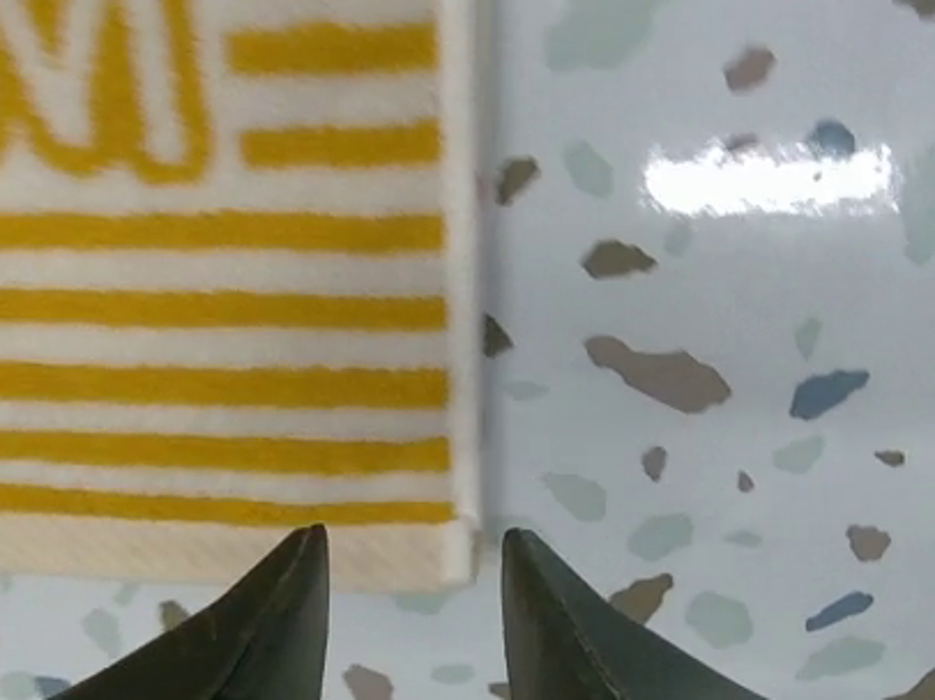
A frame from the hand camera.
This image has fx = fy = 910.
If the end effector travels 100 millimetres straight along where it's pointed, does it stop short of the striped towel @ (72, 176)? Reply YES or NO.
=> NO
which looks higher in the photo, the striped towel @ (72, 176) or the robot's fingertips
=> the striped towel @ (72, 176)
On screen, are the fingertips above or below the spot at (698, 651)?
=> above
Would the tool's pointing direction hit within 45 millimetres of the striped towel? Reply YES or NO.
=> NO
